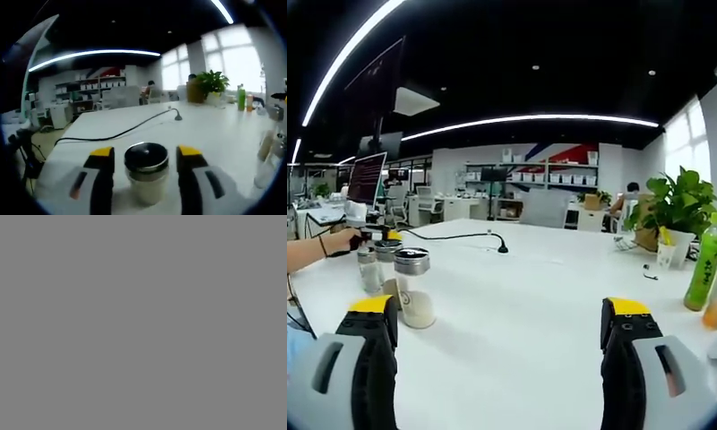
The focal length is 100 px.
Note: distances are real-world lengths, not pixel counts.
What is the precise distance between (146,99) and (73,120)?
9.472 ft

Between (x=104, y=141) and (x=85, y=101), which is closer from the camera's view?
(x=104, y=141)

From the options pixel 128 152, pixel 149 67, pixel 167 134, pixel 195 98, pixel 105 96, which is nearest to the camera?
pixel 128 152

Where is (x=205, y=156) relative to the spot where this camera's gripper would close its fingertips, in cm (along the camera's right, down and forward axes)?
(14.0, 6.4, 3.6)

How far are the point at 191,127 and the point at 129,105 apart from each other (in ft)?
3.74

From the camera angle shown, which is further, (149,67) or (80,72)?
(149,67)

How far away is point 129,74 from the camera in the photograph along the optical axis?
490.0 centimetres

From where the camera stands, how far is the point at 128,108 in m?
0.91

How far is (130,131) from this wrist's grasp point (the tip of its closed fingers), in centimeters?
23.6

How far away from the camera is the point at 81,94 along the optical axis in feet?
12.72

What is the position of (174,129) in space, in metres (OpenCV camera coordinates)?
(0.109, 0.087, 0.340)

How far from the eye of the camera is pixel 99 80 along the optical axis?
4.15 m

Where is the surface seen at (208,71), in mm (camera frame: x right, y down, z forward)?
(1784, -1006, 2132)

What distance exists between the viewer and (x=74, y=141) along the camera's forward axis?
0.24 metres

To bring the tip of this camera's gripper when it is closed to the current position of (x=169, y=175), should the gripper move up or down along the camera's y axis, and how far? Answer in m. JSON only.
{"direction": "down", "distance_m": 0.073}

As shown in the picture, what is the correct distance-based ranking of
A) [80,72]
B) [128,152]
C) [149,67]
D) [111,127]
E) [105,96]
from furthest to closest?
[149,67]
[80,72]
[105,96]
[111,127]
[128,152]

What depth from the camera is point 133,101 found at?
138.7 cm

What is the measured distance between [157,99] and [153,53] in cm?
211.3

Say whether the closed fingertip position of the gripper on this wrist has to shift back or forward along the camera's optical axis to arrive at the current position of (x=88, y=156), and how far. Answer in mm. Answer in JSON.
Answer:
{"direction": "forward", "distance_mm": 55}

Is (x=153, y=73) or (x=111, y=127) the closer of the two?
(x=111, y=127)

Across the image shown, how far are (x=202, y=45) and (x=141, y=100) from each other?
2.68 m

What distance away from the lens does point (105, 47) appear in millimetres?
2835

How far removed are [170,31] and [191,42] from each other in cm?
91.1

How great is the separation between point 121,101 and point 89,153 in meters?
1.23

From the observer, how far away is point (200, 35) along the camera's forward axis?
6.282 feet

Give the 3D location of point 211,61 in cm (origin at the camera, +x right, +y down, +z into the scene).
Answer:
(184.0, -127.8, 194.7)

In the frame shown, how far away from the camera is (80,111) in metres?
3.81
